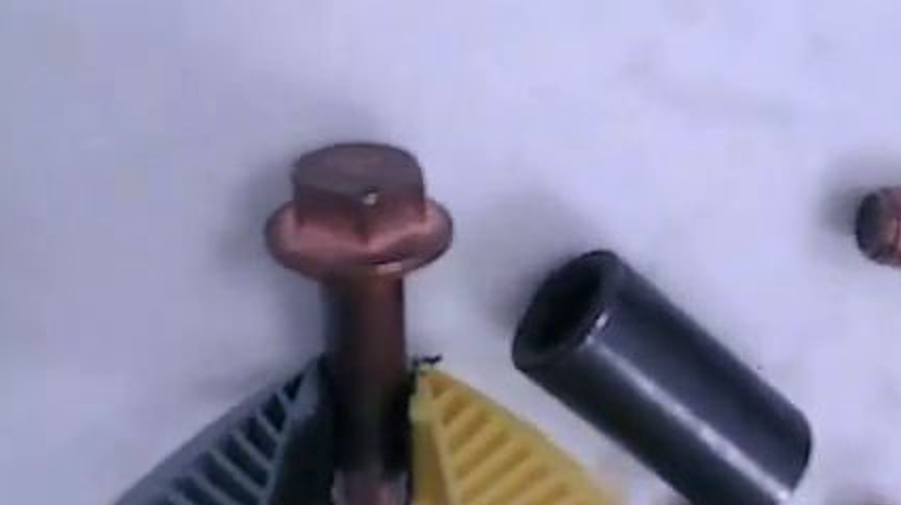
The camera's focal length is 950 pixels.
Is the loose black sleeve's width under 2.9 cm?
Yes
need distance the loose black sleeve at (663,389) to the copper bolt at (356,216)
[cm] Roughly is fine.
4
From the camera, how far is the loose black sleeve? [cm] Roughly is fine.
11
Please report the distance between the lens and the copper bolt. [cm] Roughly is fine.
10
Roughly how long would you say the loose black sleeve is? [cm] Roughly is fine.
4
